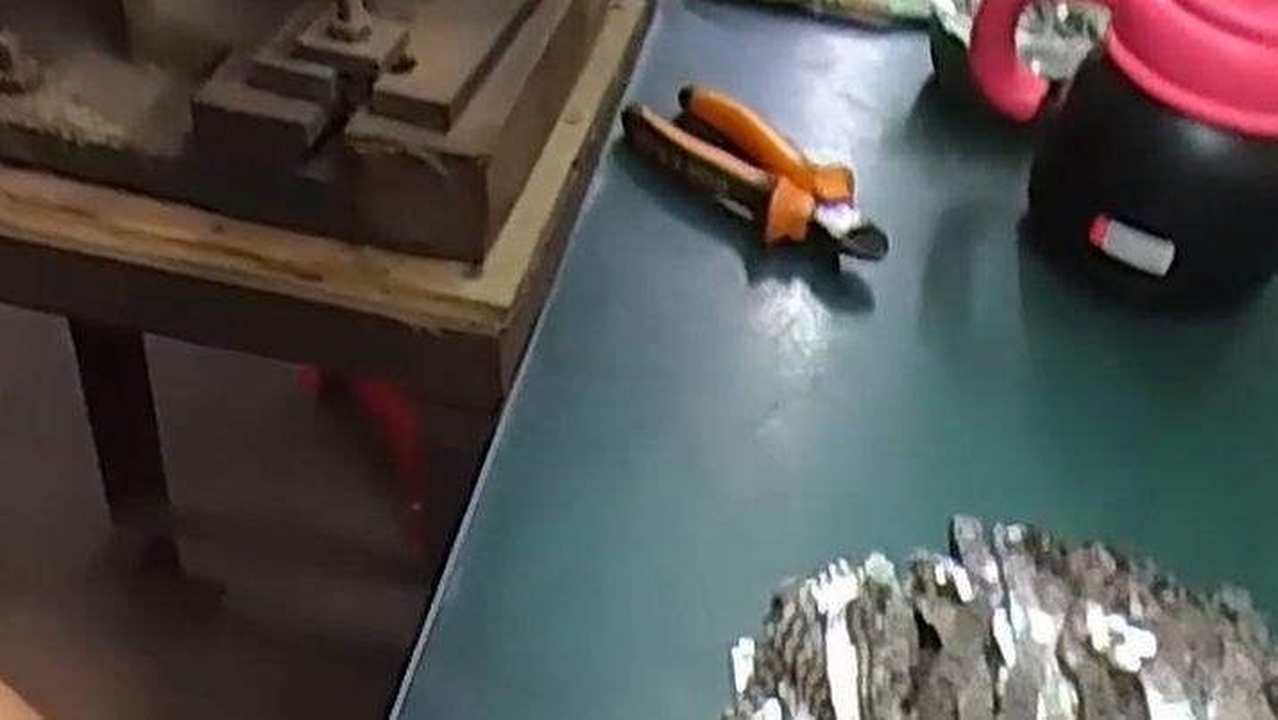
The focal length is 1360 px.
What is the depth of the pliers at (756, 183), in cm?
64.1
